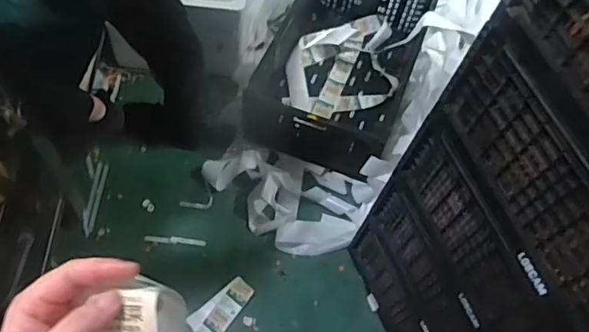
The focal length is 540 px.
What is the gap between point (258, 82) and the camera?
4.914ft

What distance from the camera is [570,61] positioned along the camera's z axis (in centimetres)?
63.3

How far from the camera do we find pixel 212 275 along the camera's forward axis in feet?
4.521

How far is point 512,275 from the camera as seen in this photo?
0.833 m

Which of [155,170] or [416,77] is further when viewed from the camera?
[416,77]

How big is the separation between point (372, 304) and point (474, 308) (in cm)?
46.9

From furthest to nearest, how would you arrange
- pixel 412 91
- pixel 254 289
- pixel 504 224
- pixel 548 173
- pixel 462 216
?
1. pixel 412 91
2. pixel 254 289
3. pixel 462 216
4. pixel 504 224
5. pixel 548 173

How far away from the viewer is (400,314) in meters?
1.285

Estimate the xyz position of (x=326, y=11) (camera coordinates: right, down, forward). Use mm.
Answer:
(106, -514, 1778)

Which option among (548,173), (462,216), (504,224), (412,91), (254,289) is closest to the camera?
(548,173)

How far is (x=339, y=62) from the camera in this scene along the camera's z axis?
1717mm

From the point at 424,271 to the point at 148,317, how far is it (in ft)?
2.908

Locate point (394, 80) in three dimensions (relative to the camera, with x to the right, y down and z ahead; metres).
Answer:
(0.303, -0.262, 1.658)

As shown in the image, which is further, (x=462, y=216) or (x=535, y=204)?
(x=462, y=216)

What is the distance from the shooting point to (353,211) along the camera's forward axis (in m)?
1.486

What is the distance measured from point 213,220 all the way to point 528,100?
945 mm

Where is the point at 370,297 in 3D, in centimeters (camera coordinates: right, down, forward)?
(19.6, 34.0, 140.9)

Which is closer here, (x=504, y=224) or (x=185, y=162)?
(x=504, y=224)

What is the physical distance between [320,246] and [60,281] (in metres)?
1.182

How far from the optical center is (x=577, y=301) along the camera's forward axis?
28.22 inches

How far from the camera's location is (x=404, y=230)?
1.135m

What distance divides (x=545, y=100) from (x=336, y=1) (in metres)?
1.197

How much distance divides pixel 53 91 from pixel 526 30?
2.704 feet
